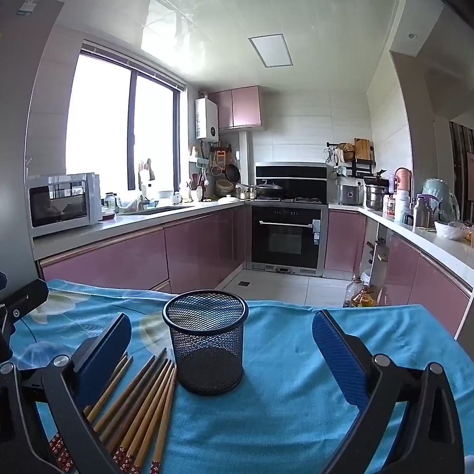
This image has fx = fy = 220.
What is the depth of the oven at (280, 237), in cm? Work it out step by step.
Real size: about 82.2 cm
Endpoints: (251, 235), (326, 241)
Apparent size = sqrt((326 - 251)^2 + (241 - 235)^2) = 75 px
Distance = focal length * real size / apparent size = 220 * 82.2 / 75 = 241.1 cm
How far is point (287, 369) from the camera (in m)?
0.248
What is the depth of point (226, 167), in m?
2.833
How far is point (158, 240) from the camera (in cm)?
118.3
